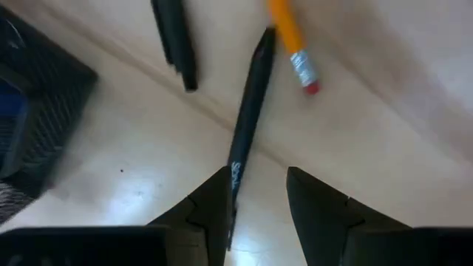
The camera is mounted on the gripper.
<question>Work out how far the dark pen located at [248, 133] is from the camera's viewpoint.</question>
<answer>0.121 meters</answer>
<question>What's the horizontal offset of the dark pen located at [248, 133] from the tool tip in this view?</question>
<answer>0.005 meters to the left</answer>
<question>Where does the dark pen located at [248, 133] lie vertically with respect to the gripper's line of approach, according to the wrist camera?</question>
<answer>0.015 meters up</answer>
